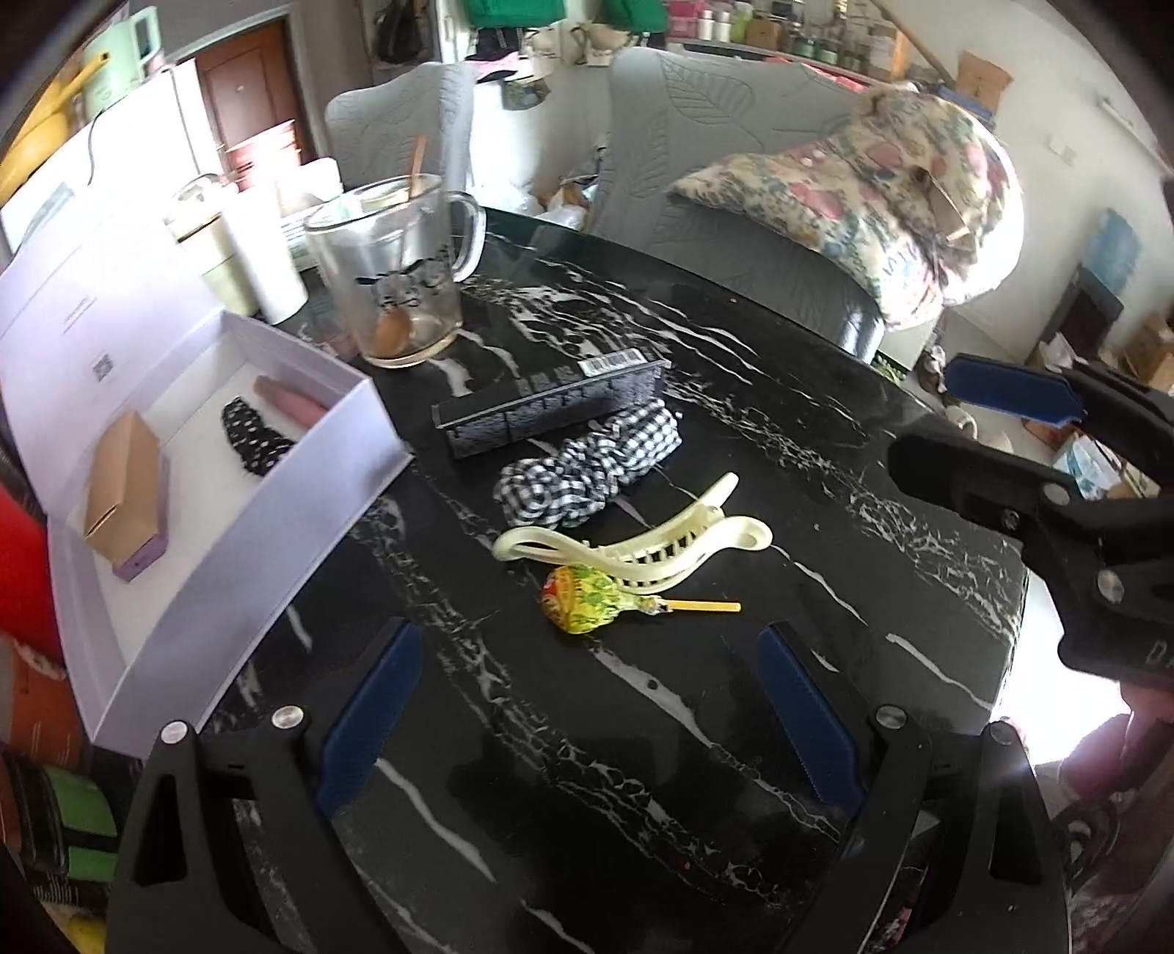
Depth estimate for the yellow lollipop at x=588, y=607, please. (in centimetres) I'd estimate 15.6cm.
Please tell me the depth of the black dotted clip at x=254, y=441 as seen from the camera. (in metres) 0.201m from the camera.
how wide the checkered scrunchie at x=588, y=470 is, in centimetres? I'd put it at 3.1cm.
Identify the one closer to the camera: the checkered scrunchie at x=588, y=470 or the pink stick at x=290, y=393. I'd say the checkered scrunchie.
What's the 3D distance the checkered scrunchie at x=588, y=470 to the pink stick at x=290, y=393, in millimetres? I get 199mm.
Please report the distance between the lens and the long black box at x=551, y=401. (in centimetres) Roughly 21.4cm.
